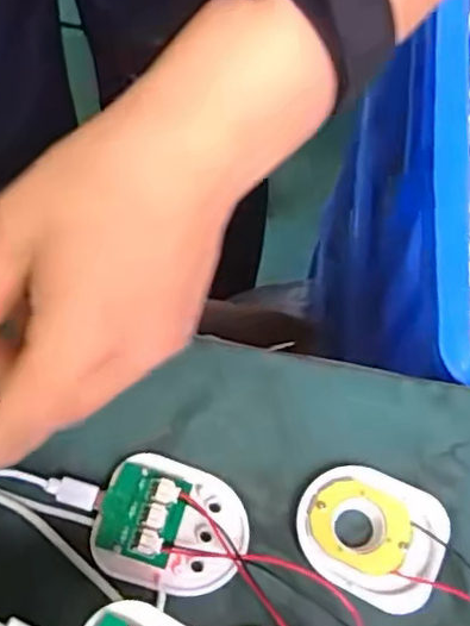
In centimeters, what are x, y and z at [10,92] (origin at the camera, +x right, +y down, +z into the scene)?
(-17.7, -17.1, 56.8)

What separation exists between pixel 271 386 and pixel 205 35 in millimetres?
146

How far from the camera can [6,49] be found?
54.1 cm

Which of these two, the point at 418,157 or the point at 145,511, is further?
the point at 418,157

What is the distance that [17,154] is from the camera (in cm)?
60.1

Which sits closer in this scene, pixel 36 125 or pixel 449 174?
pixel 449 174

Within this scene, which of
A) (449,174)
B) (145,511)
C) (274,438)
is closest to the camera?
(145,511)

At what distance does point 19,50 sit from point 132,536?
16.76 inches

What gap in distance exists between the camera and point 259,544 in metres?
0.276

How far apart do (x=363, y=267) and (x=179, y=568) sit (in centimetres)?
40.2

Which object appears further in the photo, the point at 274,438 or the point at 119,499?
the point at 274,438

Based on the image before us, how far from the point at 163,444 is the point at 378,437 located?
9.1 centimetres

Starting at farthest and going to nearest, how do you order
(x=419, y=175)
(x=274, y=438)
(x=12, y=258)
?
1. (x=419, y=175)
2. (x=274, y=438)
3. (x=12, y=258)

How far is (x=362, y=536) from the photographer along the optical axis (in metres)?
0.284

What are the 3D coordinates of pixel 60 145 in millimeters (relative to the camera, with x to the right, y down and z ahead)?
(-52, -49, 213)

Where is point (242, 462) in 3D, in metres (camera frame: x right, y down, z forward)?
(0.003, 0.061, 0.288)

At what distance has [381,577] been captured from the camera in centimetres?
27.0

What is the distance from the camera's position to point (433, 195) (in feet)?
1.234

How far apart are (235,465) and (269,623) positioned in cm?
6.2

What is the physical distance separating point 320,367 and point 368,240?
1.091 ft

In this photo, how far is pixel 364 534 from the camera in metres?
0.285

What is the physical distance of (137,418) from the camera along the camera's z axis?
29.4 centimetres

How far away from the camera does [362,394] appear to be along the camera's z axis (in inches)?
12.25
